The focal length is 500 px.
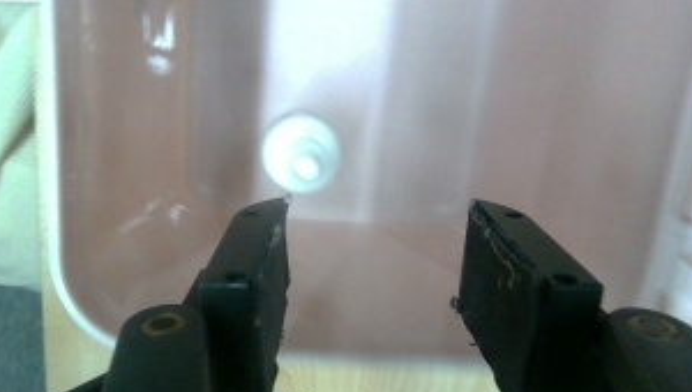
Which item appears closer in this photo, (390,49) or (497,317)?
(497,317)

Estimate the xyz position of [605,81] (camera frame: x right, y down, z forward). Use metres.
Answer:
(0.125, -0.055, 0.248)

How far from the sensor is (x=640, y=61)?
0.247m

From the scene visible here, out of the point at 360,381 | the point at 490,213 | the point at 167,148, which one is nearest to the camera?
the point at 490,213

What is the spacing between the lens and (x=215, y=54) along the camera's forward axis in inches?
8.92

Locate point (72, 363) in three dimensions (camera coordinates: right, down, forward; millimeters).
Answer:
(-145, 89, 255)

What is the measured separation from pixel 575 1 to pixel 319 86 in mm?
124

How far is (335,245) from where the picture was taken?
245 mm

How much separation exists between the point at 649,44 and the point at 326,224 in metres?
0.176

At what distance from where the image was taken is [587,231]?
10.61 inches

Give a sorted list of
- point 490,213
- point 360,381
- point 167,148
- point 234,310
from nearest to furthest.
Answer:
point 234,310, point 490,213, point 167,148, point 360,381

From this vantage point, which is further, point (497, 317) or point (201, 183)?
point (201, 183)

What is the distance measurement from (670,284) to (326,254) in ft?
0.646

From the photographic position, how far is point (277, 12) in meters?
0.226

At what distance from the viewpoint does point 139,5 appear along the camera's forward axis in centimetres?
19.9

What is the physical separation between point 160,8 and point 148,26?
1.0 centimetres

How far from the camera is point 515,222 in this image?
0.096 metres

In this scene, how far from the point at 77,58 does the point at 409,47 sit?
0.488 ft

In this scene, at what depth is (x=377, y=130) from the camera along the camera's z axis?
24.3cm

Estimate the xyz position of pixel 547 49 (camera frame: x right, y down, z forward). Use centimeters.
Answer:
(9.5, -6.9, 24.3)

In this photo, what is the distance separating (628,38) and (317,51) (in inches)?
5.80

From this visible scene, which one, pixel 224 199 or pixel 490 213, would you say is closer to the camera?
pixel 490 213

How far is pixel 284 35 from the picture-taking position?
0.751ft
